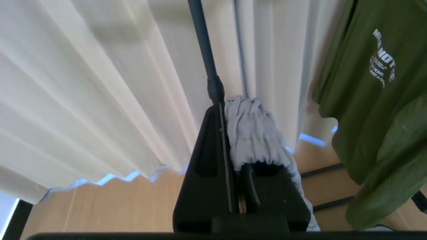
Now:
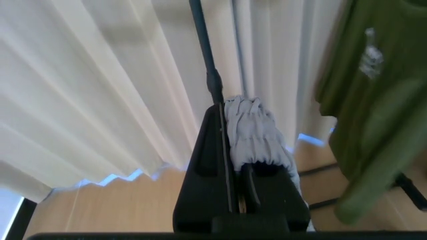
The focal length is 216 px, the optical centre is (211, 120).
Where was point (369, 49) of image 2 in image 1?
[380, 52]
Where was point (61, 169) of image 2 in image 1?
[57, 170]
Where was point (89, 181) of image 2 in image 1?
[86, 180]
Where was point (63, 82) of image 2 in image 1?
[55, 84]
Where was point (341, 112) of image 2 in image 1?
[346, 114]
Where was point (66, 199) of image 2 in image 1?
[63, 200]
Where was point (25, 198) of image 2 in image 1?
[21, 199]
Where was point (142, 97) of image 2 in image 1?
[138, 99]
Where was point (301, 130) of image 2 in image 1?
[302, 130]
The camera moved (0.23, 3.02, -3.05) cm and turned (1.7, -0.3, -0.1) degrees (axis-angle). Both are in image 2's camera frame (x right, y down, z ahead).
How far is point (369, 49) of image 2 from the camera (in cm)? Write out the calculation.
Match in image 1: (380, 52)
Lens distortion: too large to triangulate
Depth by eye ≈ 49.6 cm
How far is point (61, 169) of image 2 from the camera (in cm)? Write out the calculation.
Match in image 1: (57, 170)
Lens distortion: small
Corrected for the turn = (57, 170) rotated by (-1.7, 0.3, 0.1) degrees = (57, 176)
Disparity in y = 176 - 169 = 7 px, too small to triangulate
Depth by eye ≈ 115.8 cm
